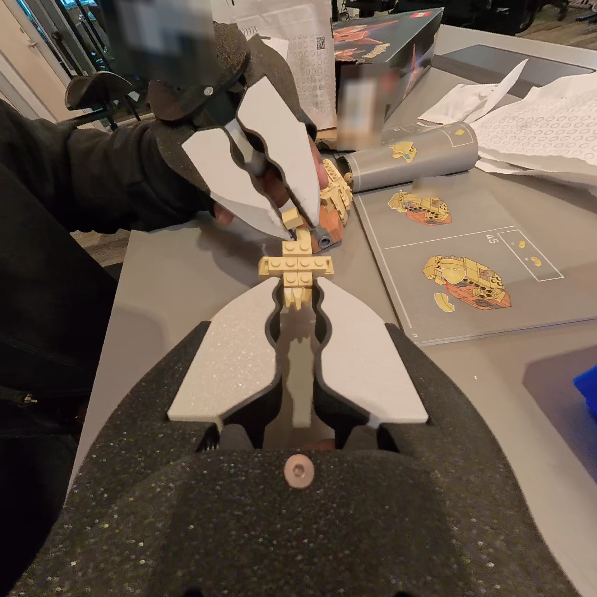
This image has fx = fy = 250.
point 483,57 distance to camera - 46.9 centimeters
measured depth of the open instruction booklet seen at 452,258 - 20.8 centimeters
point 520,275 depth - 18.9 centimeters
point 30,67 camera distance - 241.7 centimeters
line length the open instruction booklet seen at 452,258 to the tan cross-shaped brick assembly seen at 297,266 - 14.9 centimeters
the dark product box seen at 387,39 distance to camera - 37.2 centimeters
